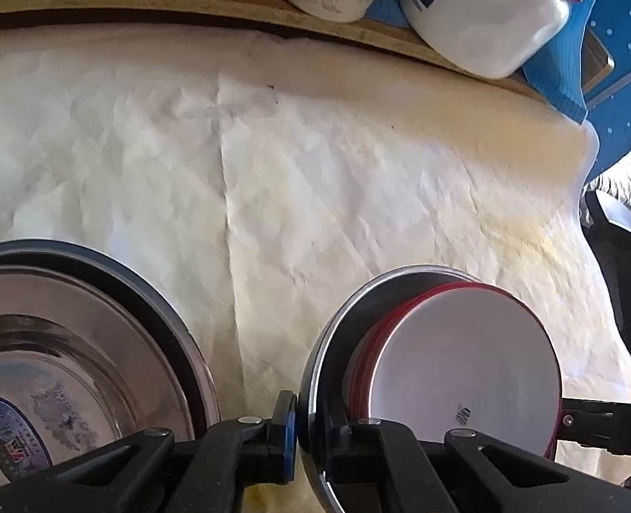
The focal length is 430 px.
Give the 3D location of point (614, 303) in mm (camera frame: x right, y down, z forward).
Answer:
(722, 94, 856)

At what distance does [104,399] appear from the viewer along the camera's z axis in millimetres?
166

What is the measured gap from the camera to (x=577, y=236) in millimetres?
378

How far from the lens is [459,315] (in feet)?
0.497

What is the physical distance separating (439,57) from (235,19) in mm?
154

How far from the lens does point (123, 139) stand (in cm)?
23.3

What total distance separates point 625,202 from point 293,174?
1504mm

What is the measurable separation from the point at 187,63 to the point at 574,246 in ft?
1.222

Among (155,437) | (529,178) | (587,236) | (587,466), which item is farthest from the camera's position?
(587,236)

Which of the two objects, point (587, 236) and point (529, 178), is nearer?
point (529, 178)

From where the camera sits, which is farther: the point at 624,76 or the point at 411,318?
the point at 624,76

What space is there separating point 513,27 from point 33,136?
31.4cm

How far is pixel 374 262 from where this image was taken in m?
0.263

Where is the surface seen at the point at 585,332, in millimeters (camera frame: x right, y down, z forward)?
(237, 61, 320)

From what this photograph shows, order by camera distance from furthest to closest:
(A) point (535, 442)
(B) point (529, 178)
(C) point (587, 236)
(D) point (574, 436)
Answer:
(C) point (587, 236) > (B) point (529, 178) > (D) point (574, 436) > (A) point (535, 442)

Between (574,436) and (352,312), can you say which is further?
(574,436)

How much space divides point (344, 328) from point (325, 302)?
0.089 meters

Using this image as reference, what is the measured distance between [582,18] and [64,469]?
1.228 ft

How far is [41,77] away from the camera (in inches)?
8.91

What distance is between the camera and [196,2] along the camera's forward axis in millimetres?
225

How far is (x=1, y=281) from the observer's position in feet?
0.500

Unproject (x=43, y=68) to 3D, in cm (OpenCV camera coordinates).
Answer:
(-18.1, -13.2, 22.8)

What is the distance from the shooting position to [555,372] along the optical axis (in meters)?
0.153
